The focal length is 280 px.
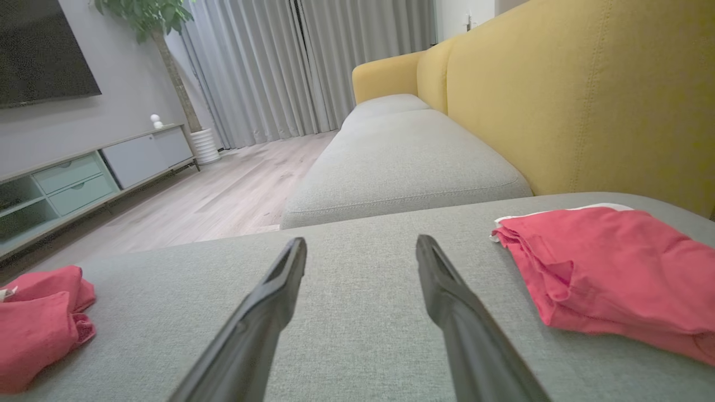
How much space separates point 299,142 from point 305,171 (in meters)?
1.245

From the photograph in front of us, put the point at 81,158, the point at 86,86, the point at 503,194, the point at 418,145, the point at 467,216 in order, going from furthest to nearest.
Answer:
the point at 86,86
the point at 81,158
the point at 418,145
the point at 503,194
the point at 467,216

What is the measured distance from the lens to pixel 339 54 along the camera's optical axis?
10.116 feet

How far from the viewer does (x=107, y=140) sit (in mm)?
2191

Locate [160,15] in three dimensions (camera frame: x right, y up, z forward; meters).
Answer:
(-1.836, 1.937, 2.447)

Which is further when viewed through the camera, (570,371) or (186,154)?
(186,154)

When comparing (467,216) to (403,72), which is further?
(403,72)

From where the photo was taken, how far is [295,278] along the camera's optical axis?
0.088m

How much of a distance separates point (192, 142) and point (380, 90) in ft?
6.246

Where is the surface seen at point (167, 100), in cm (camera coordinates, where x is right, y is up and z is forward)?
(-200.6, 130.6, 284.9)

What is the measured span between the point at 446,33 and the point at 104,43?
116.48 inches

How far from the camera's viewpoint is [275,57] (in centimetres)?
314.6

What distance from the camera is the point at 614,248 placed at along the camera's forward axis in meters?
0.228

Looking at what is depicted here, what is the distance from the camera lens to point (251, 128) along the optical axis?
3545 millimetres

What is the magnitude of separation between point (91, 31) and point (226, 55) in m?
1.303

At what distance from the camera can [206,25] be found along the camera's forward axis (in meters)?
3.030

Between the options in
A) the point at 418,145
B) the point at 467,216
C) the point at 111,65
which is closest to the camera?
the point at 467,216

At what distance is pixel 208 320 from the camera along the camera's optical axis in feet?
0.890

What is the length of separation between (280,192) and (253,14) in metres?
2.503

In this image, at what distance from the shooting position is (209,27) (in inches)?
119.61

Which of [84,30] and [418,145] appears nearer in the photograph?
[418,145]

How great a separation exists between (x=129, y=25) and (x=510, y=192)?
3.607m

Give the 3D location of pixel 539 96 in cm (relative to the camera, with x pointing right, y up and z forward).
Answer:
(35.7, 25.1, 53.0)
